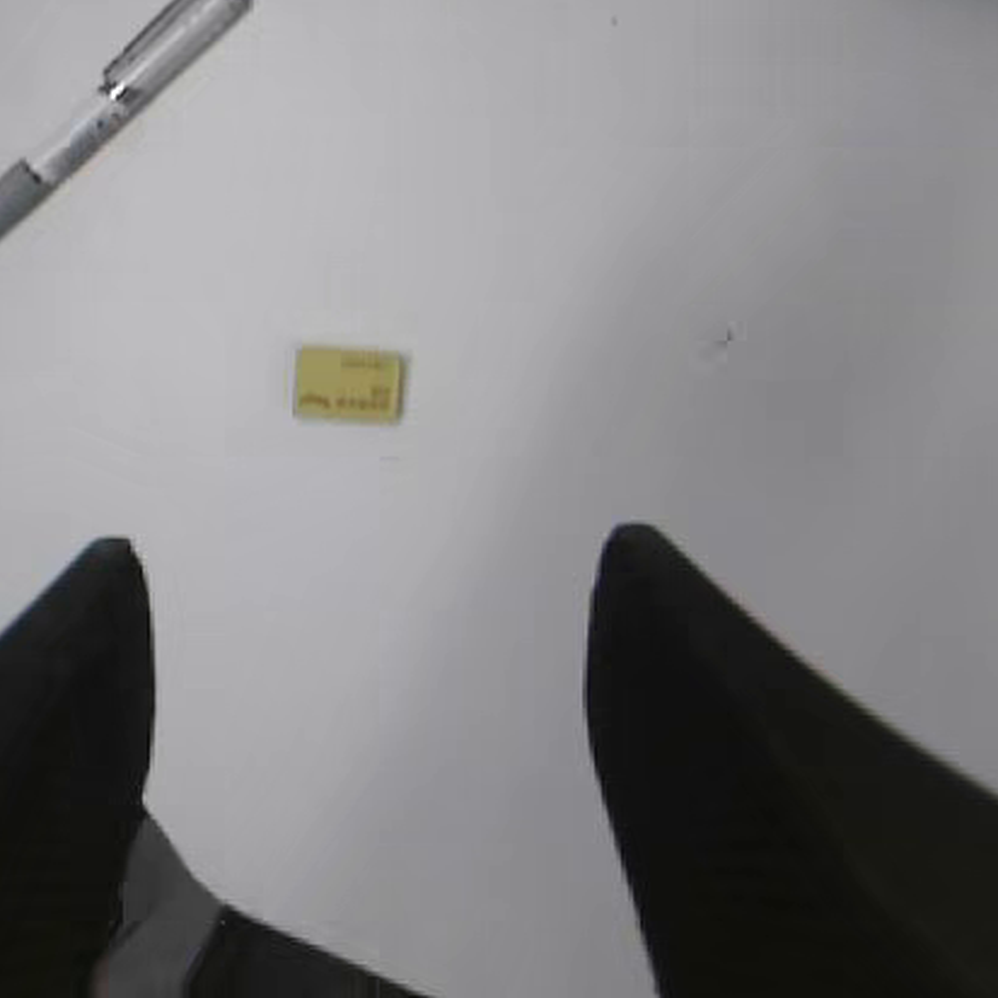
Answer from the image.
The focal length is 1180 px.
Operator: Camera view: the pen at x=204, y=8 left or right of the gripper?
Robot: Left, that's it.
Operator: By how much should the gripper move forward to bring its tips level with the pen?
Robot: Around 10.3 inches to go.
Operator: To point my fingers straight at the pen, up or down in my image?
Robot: Up in the wrist-cam view.
